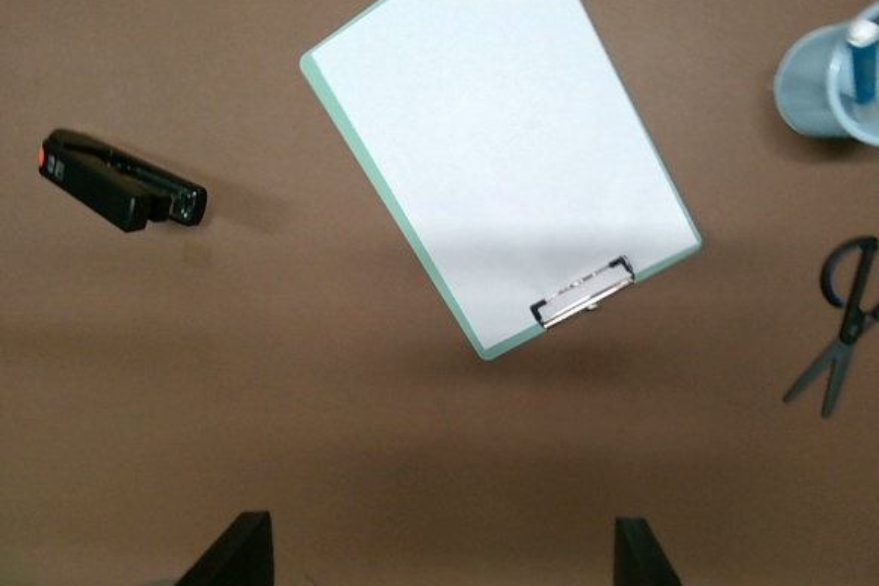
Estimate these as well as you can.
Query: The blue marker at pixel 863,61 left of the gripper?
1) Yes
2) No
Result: 2
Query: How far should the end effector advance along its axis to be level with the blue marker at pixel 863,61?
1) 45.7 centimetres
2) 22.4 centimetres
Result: 2
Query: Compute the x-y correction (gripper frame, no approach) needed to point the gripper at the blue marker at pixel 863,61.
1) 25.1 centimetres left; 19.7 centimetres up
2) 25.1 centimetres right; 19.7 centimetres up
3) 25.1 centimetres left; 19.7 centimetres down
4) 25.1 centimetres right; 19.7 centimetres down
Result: 2
